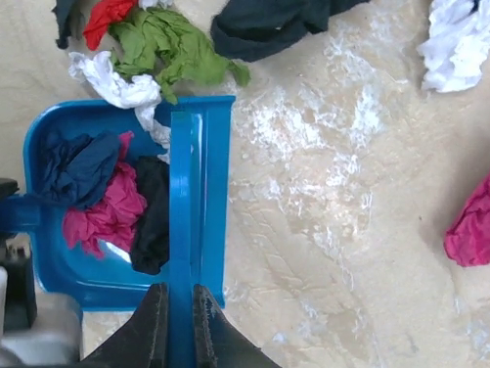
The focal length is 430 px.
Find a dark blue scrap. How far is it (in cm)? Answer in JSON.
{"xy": [78, 161], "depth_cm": 22.4}
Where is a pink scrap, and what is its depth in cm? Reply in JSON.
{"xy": [104, 222], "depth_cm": 23.3}
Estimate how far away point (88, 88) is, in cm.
24.2
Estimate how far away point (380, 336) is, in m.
0.272
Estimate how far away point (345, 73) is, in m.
0.231
